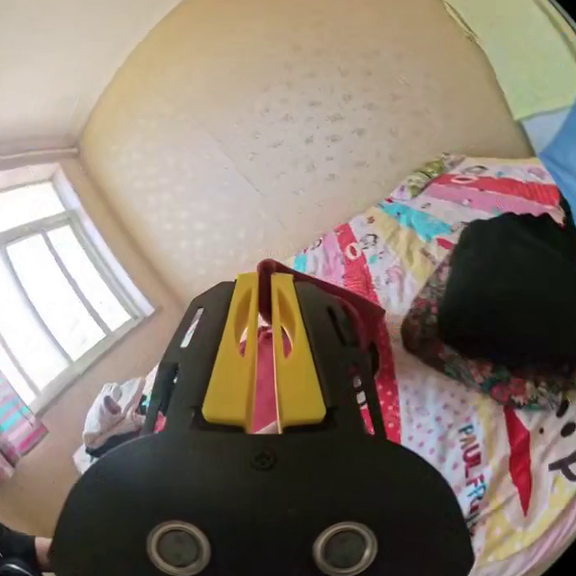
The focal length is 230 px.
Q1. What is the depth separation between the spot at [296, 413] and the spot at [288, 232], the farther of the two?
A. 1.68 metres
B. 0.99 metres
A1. A.

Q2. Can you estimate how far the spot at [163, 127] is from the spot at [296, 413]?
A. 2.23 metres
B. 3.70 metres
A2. A.

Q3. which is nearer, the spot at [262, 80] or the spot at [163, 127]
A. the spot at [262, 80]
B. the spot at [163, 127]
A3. A.

